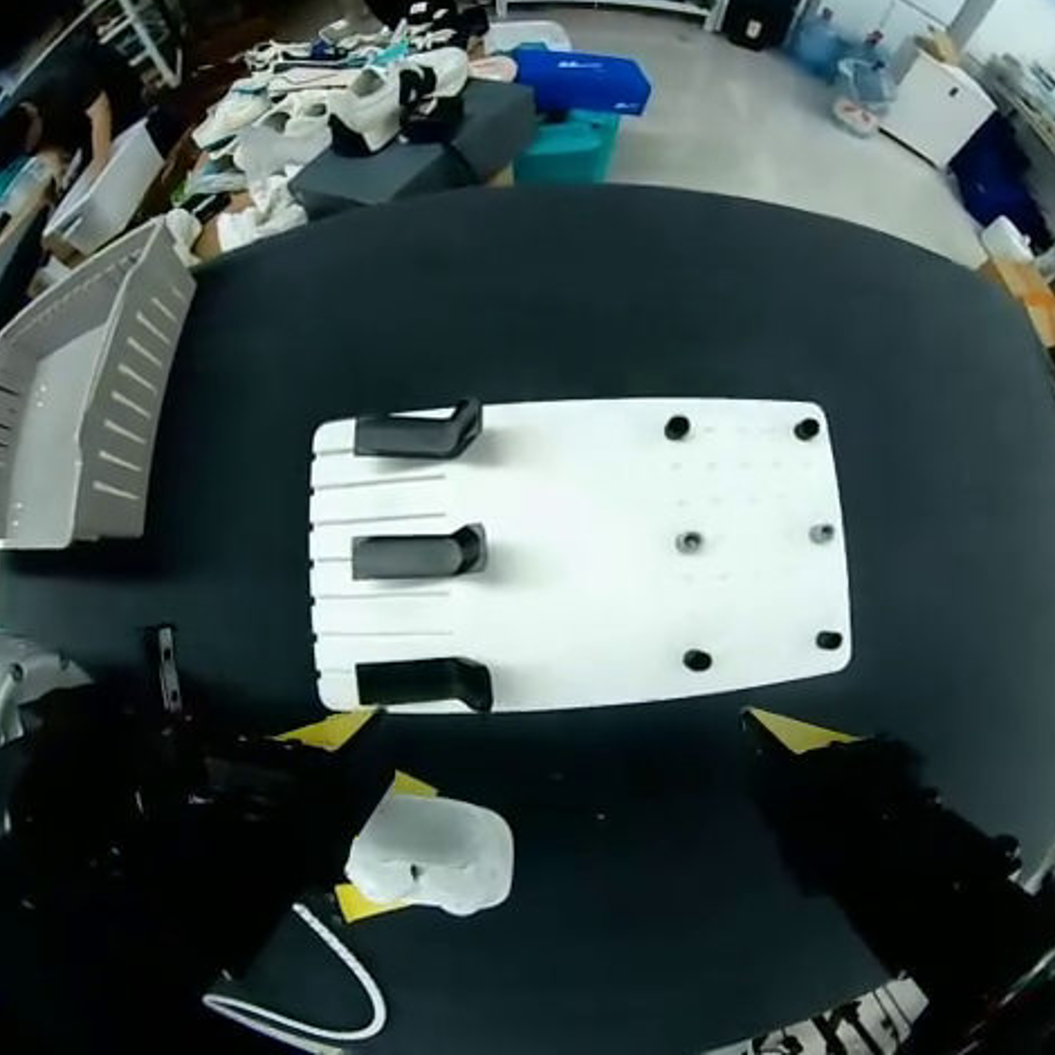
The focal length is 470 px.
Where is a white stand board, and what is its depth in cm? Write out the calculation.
Location: (593, 600)
Endpoints: (566, 403), (588, 705)
Size in the image = √((588 − 566)² + (705 − 403)²) = 303 px
True size ≈ 15.7 cm
Distance from the camera = focal length × true size ÷ size in the image = 470 × 15.7 ÷ 303 = 24.4 cm
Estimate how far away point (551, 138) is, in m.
0.800
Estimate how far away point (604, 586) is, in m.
0.234
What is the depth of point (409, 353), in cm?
25.3
